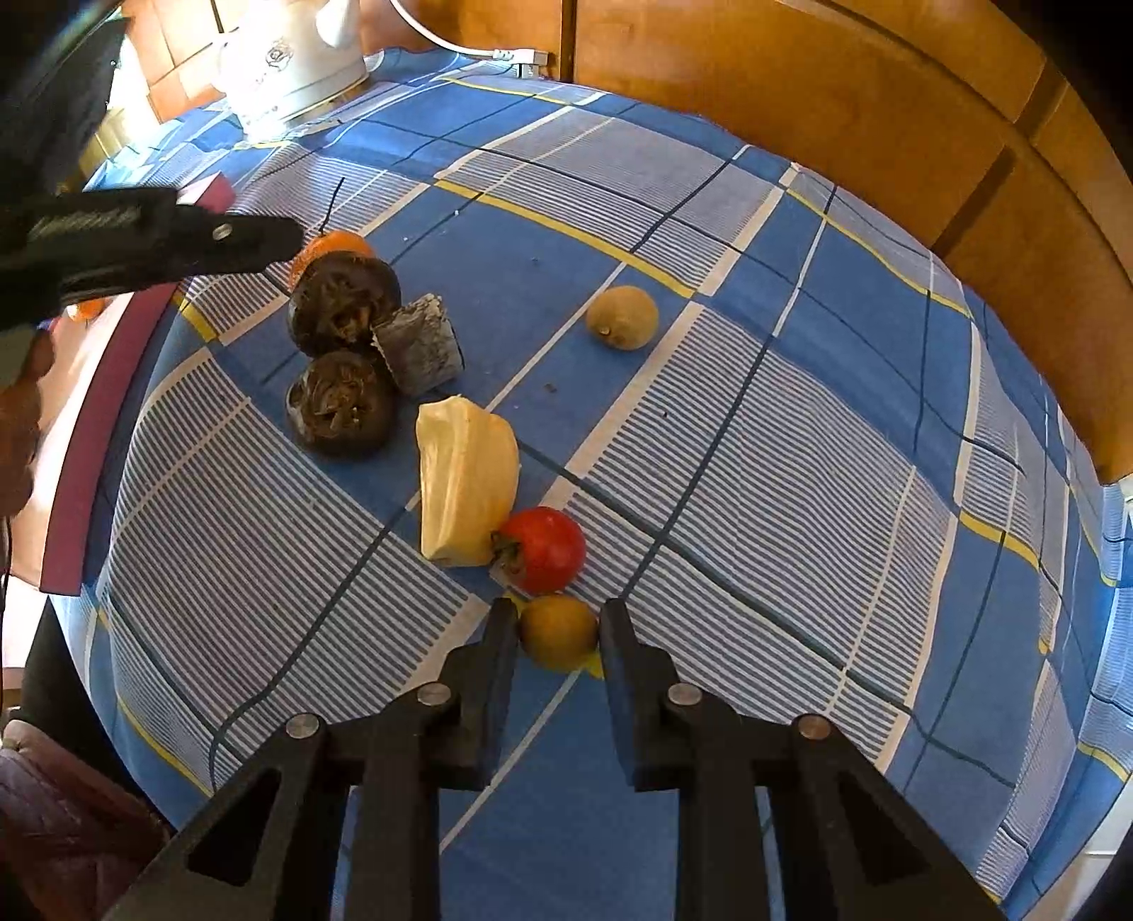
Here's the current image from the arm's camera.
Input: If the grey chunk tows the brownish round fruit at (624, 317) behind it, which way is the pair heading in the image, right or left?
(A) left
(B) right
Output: (A)
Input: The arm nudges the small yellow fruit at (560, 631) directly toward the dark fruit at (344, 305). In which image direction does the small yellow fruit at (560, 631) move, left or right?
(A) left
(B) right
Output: (A)
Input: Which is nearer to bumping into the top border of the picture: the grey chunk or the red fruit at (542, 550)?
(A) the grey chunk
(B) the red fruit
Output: (A)
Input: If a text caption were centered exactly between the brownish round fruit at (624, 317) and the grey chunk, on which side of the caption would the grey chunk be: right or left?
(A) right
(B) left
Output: (B)
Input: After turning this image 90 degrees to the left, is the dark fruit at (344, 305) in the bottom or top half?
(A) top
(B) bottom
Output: (B)
